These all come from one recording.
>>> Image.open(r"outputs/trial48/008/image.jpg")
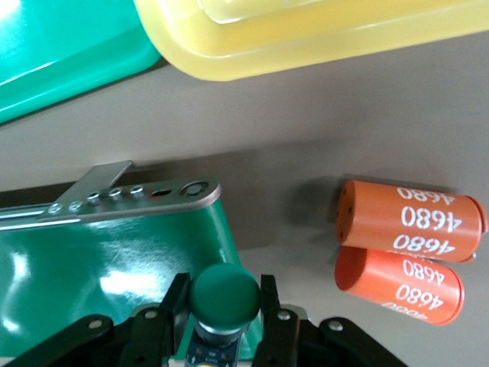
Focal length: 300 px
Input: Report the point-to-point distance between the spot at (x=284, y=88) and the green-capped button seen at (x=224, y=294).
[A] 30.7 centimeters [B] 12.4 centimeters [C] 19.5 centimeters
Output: B
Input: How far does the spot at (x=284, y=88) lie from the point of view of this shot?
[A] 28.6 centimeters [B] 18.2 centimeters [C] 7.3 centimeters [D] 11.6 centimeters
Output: B
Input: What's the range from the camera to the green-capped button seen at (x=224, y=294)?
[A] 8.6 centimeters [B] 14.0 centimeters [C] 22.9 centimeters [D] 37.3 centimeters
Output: B
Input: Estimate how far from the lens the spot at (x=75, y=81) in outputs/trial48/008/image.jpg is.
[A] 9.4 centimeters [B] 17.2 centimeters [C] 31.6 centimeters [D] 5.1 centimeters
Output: B
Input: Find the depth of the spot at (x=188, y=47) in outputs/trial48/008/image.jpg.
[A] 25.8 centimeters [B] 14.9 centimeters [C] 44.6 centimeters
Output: B
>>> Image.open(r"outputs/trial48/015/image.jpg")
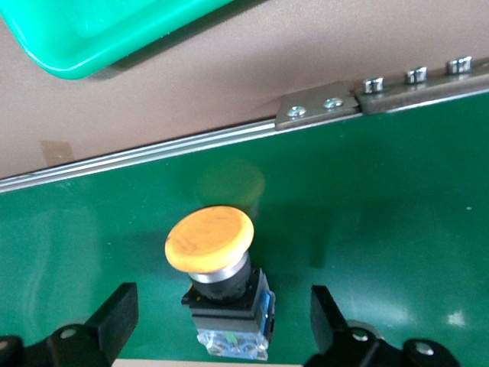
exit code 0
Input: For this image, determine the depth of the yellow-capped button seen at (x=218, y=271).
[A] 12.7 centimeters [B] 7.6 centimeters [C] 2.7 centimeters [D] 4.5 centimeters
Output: A
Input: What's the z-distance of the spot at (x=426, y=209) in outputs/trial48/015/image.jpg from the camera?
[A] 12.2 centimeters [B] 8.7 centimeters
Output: A
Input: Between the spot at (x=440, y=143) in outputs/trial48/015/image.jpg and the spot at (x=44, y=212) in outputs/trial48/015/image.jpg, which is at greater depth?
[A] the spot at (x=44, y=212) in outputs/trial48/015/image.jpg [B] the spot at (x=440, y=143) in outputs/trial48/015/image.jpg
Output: A
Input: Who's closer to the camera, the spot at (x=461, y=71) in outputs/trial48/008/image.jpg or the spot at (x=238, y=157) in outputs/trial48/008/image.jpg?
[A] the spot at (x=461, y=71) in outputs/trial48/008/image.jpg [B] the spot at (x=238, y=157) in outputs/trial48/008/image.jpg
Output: A
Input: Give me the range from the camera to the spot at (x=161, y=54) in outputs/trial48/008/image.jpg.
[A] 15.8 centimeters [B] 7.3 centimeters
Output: A
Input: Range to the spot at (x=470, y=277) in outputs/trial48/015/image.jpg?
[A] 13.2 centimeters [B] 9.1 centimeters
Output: A
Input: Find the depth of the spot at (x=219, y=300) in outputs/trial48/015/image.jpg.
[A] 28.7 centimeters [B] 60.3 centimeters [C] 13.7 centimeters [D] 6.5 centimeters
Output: C
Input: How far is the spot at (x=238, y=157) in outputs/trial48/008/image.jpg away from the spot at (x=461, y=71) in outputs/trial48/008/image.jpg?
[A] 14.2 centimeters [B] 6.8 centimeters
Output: A
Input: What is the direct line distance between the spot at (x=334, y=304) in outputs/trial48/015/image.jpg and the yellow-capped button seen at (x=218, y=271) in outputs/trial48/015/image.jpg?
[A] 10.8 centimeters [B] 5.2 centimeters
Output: B
